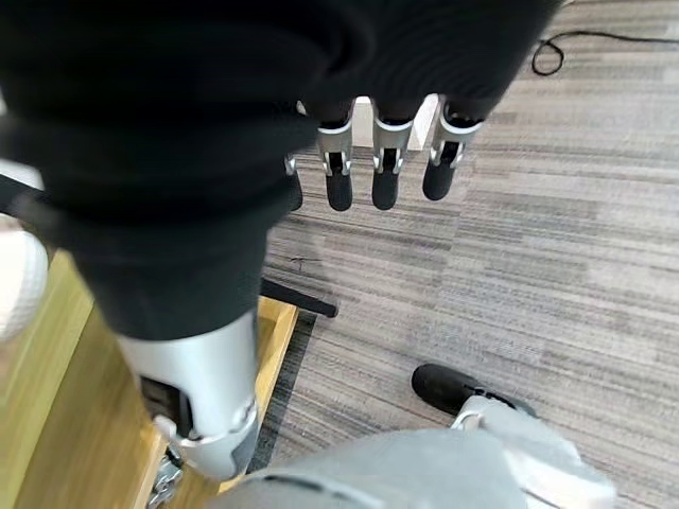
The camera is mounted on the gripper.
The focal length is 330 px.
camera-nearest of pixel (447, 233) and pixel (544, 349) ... pixel (544, 349)
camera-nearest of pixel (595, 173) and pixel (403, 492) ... pixel (403, 492)
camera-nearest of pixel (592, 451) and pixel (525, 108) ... pixel (592, 451)
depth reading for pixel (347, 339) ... 628 mm
